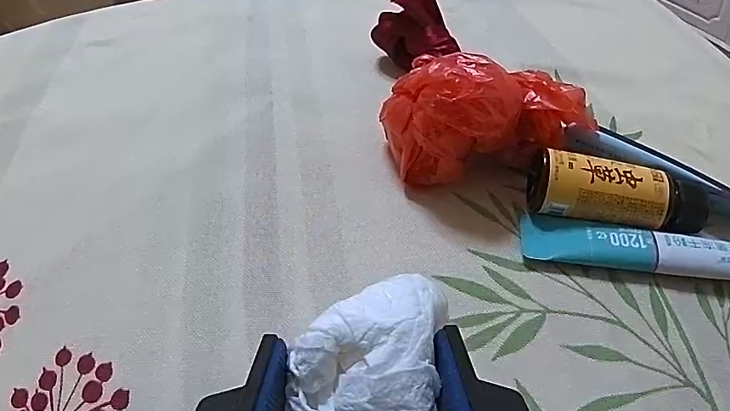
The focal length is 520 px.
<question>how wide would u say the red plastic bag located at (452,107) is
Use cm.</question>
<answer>Approximately 3.6 centimeters.</answer>
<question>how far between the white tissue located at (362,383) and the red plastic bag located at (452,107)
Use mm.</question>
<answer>Approximately 98 millimeters.</answer>
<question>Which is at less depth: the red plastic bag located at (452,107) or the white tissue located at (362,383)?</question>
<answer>The white tissue.</answer>
